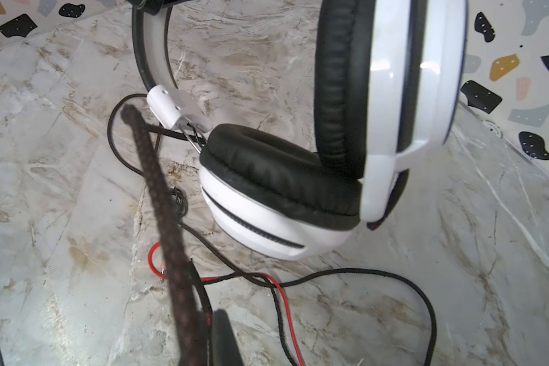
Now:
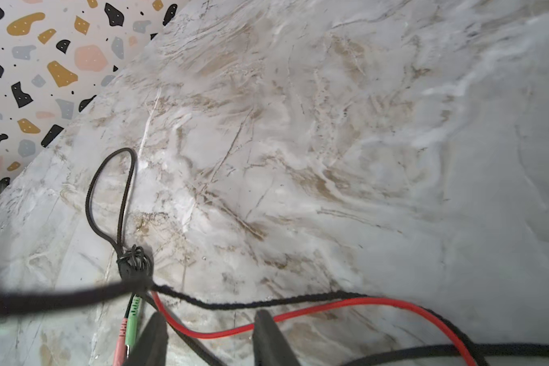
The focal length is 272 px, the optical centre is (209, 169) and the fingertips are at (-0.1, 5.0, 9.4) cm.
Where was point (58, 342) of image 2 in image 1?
[91, 246]
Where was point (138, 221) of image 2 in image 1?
[170, 167]
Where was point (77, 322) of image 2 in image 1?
[111, 233]
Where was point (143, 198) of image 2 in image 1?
[173, 149]
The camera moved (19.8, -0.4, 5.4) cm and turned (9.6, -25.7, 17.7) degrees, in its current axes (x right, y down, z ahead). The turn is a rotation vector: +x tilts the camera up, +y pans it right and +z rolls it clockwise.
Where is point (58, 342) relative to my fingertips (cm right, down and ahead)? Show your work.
In image 1: (91, 246)
Lens distortion: small
Corrected for the turn = (91, 246) rotated by (-9.6, 25.7, -17.7) degrees = (250, 305)
Parallax in x = 250 - 58 = 192 px
Pixels from centre = 250 - 209 = 41 px
Depth = (focal length * move right - pixels from centre * move ahead) / parallax = (272 * 19.8 - 41 * 5.4) / 192 = (5385.6 - 221.4) / 192 = 5164.2 / 192 = 26.9 cm
Right of the camera ≈ -15.0 cm
Down from the camera ≈ 16.0 cm
Offset = (right, down, depth) - fingertips = (-15.0, 16.0, 26.9) - (-0.1, 5.0, 9.4) = (-14.9, 11.0, 17.5) cm
If I closed now, would that point be between the fingertips? no
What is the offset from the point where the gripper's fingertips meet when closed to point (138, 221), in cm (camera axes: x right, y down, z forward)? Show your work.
In image 1: (170, 167)
Lens distortion: small
Corrected for the turn = (170, 167) rotated by (-9.6, 25.7, -17.7) degrees = (302, 207)
Parallax in x = 302 - 138 = 164 px
Pixels from centre = 302 - 209 = 93 px
Depth = (focal length * move right - pixels from centre * move ahead) / parallax = (272 * 19.8 - 93 * 5.4) / 164 = (5385.6 - 502.2) / 164 = 4883.4 / 164 = 29.8 cm
Right of the camera ≈ -7.8 cm
Down from the camera ≈ 5.3 cm
Offset = (right, down, depth) - fingertips = (-7.8, 5.3, 29.8) - (-0.1, 5.0, 9.4) = (-7.7, 0.3, 20.4) cm
If I closed now, would that point be between the fingertips? no
